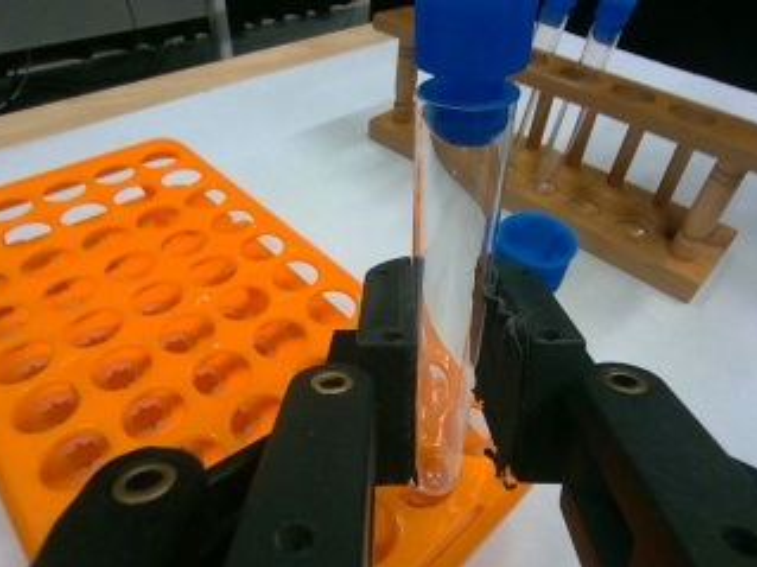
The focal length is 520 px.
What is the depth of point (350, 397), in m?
0.069
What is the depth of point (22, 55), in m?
1.741
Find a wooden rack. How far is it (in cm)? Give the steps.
Location: (663, 240)
Endpoints: (586, 249), (665, 92)
Span in pixels = √((665 − 586)² + (249 − 92)²) = 176 px
Physical span ≈ 9.0 cm
Distance = focal length × physical span / span in pixels = 520 × 9.0 / 176 = 26.6 cm
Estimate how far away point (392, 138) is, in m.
0.365
